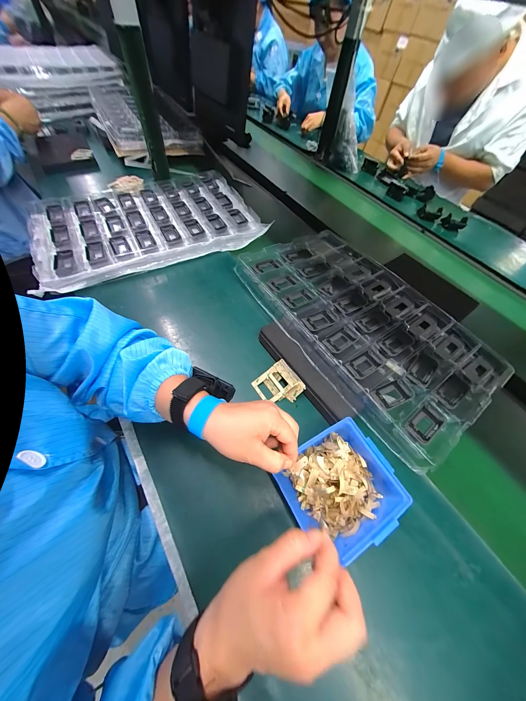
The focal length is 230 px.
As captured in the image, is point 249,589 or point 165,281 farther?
point 165,281

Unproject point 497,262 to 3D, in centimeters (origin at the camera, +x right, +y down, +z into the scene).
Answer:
(86.1, -32.2, 84.5)

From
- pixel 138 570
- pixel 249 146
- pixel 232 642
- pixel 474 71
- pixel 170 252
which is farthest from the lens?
pixel 249 146

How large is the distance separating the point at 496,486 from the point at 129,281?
75.8 cm

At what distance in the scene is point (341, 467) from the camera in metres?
0.323

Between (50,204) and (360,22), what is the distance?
2.780 feet

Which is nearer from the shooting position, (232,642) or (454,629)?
(232,642)

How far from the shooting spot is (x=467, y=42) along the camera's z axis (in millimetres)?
592

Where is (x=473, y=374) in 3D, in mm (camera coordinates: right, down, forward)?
(390, 44, 428)

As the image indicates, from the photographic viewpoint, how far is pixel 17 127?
579 mm

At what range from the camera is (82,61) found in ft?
2.197

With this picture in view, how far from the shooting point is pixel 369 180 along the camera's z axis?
0.890 m

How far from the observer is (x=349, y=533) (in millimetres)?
289

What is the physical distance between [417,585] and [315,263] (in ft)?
1.848

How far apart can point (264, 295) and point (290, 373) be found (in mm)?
178

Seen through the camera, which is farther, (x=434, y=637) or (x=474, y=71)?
(x=474, y=71)

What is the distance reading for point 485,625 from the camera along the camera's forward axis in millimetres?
278

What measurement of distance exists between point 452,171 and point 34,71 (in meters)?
1.298

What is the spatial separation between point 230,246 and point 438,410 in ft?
1.796

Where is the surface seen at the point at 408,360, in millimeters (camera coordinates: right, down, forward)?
(266, 19, 420)

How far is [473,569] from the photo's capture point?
299 mm

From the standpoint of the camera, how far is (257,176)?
83.0 centimetres

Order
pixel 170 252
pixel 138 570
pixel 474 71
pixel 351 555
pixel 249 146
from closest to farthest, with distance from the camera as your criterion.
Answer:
1. pixel 351 555
2. pixel 138 570
3. pixel 170 252
4. pixel 474 71
5. pixel 249 146
